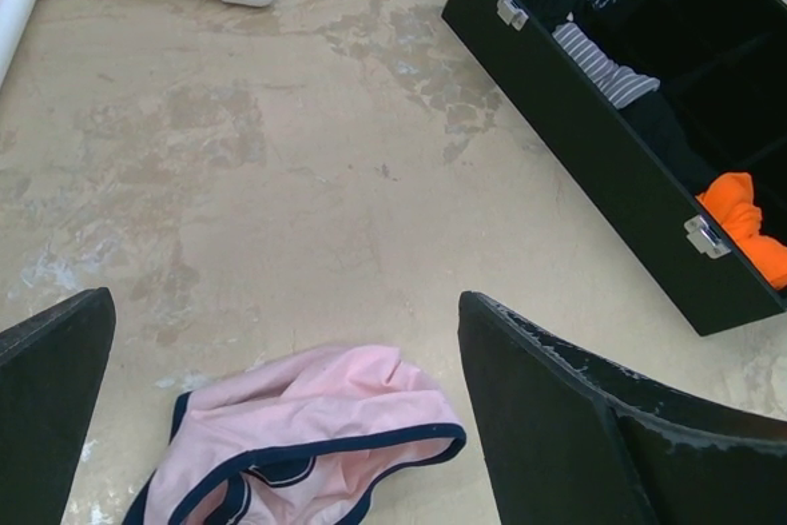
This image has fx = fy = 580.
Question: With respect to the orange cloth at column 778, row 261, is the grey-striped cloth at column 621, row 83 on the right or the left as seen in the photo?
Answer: Left

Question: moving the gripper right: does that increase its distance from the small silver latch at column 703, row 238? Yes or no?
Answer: No

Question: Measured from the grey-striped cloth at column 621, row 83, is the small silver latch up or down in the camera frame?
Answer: Down

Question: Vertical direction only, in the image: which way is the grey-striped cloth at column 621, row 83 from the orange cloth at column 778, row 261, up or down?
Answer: Up

